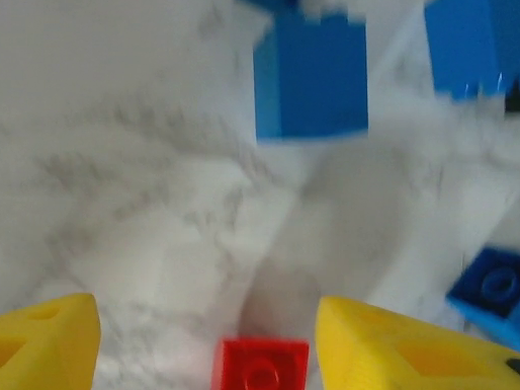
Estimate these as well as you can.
Judging by the image, which way, down or up, should the blue plastic brick at (310, 62) go to reach the red lego at (258, 373)?
Answer:
down
Tell me whether the blue lego at (490, 294) is left or right of the red lego at (258, 373) in the image.
Answer:
right
So in this frame, is the gripper off to the left or the right of the blue plastic brick at (310, 62)?
Answer:
left
Which direction on screen, down or up, brings the blue plastic brick at (310, 62) to the blue lego at (490, 294)?
Answer:
down
